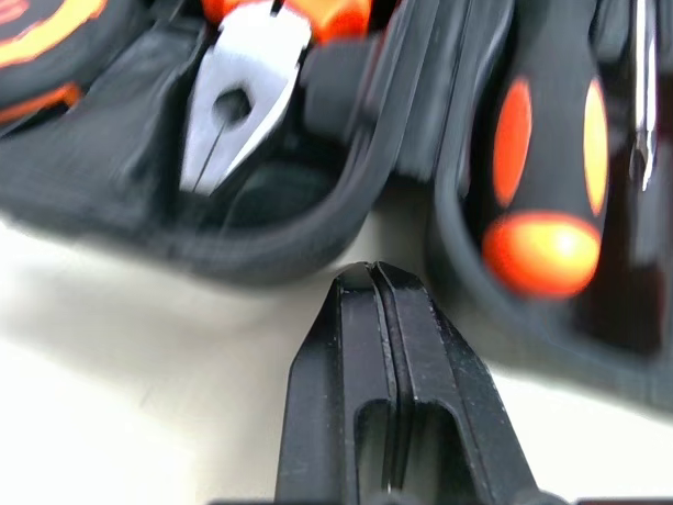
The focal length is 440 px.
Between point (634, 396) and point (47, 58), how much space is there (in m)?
0.126

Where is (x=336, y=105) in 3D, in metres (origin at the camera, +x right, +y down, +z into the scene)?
(0.000, -0.029, 0.087)

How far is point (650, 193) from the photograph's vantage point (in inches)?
3.53

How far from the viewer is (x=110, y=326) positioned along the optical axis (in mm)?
101

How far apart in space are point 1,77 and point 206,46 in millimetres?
40

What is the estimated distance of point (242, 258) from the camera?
0.076m

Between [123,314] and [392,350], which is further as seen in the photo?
[123,314]

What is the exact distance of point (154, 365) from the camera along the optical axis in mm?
98

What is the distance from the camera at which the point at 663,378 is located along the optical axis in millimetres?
74

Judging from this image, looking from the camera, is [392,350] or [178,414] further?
[178,414]

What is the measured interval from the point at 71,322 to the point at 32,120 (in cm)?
4.6

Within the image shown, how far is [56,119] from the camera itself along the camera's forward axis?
84mm

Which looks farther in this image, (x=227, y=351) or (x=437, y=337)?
(x=227, y=351)

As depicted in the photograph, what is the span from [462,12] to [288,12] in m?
0.037

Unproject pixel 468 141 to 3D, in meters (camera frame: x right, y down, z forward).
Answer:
(0.026, -0.022, 0.085)

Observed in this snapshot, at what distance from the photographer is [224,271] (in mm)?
75

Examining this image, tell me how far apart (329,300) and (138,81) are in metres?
0.059

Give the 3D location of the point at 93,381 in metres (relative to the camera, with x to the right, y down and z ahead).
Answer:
(-0.055, 0.029, 0.097)

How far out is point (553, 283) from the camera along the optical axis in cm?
7.8

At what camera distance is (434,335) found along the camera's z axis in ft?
0.225
